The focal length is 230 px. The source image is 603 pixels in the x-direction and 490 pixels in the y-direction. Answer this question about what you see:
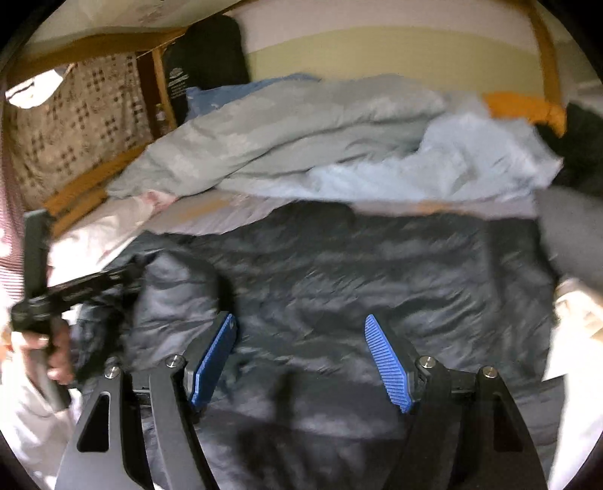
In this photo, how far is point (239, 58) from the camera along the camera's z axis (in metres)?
0.742

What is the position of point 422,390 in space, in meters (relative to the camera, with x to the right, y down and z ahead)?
(0.041, 0.046, 0.061)

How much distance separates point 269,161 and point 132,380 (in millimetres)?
604

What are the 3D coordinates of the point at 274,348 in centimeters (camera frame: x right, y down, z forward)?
(-2.3, 8.3, 19.1)

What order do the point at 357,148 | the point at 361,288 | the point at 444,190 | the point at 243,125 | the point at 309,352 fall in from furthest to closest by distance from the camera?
1. the point at 243,125
2. the point at 357,148
3. the point at 444,190
4. the point at 361,288
5. the point at 309,352

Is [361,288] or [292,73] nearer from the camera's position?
[361,288]

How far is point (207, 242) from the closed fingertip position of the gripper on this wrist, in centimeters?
29.0

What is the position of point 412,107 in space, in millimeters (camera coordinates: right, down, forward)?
(301, -395, 481)

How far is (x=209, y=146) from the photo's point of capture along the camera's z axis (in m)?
0.619

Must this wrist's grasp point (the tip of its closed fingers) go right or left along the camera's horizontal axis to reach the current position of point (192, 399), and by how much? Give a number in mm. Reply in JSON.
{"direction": "left", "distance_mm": 37}

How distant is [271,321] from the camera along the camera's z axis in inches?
8.70

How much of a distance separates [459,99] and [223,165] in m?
0.747

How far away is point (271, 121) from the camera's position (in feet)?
1.840

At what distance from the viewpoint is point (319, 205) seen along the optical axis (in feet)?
1.156

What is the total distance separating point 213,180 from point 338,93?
0.463 metres

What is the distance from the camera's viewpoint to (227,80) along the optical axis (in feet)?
2.675

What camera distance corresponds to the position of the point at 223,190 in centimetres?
66.3

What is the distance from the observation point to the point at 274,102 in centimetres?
59.6

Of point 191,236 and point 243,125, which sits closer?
point 191,236

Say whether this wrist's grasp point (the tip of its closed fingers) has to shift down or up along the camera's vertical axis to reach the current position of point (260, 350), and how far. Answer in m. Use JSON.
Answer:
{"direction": "down", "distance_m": 0.048}

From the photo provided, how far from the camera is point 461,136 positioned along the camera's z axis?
0.389 m

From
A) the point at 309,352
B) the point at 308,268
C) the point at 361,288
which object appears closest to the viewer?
the point at 309,352

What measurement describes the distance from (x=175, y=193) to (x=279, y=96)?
1.544 ft

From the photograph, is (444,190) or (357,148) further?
(357,148)

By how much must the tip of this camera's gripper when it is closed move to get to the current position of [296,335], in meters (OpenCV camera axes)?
(-0.005, 0.037, 0.072)

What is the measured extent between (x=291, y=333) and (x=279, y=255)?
0.397 ft

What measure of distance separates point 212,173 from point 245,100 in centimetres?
28.1
